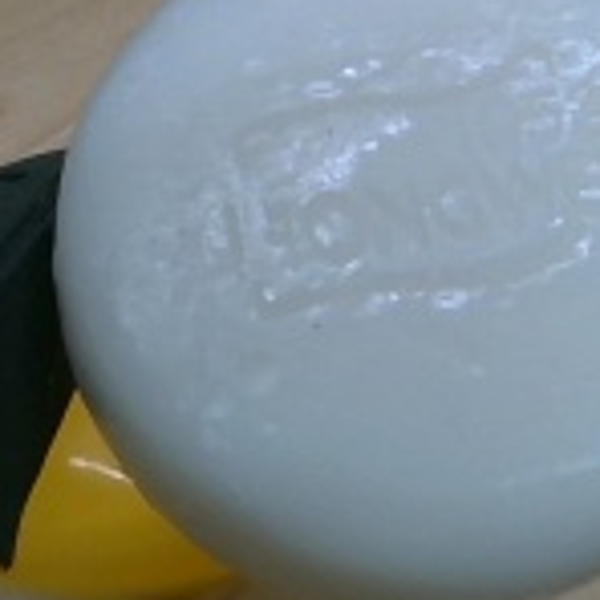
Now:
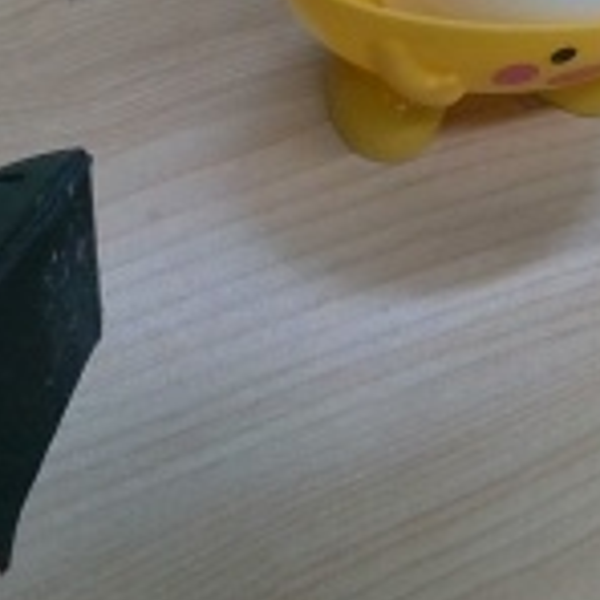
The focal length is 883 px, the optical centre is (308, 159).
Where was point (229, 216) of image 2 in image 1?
out of view
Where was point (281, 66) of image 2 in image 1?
hidden
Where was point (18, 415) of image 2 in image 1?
on the gripper
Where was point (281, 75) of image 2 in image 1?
hidden
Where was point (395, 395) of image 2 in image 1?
out of view
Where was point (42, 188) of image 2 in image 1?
on the gripper
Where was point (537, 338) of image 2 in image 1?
out of view
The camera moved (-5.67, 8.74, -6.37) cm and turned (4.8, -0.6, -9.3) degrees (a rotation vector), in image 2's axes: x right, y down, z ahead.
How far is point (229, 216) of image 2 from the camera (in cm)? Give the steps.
Match in image 1: out of view, so can't triangulate
Depth: about 20.7 cm
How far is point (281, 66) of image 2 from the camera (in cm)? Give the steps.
Match in image 1: hidden, so can't triangulate
Depth: about 23.4 cm
